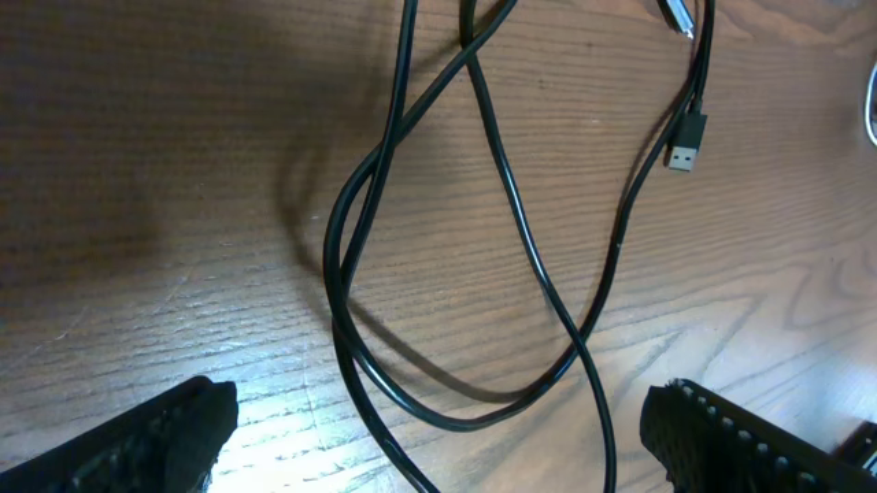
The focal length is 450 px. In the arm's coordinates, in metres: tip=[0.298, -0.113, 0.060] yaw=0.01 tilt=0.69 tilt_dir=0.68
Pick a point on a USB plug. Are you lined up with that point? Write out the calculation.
USB plug: at (687, 138)
Where the gripper would land, going straight down: (329, 335)
Offset right in the image ≈ 0.202 m
Offset up in the image ≈ 0.087 m
Image right, in the arm's axes = (cos(yaw), sin(yaw)) = (cos(0.01), sin(0.01)) = (1.000, 0.010)
Image up, in the arm's axes = (-sin(yaw), cos(yaw)) = (-0.010, 1.000)
Move = offset right · image right + offset up · image up = 0.202 · (1.000, 0.010) + 0.087 · (-0.010, 1.000) = (0.201, 0.089) m
New position = tip + move = (0.298, -0.113) + (0.201, 0.089) = (0.499, -0.024) m
Length of the move = √(0.201² + 0.089²) = 0.220 m
Lined up (within 0.02 m)? 0.220 ≥ 0.02, so no
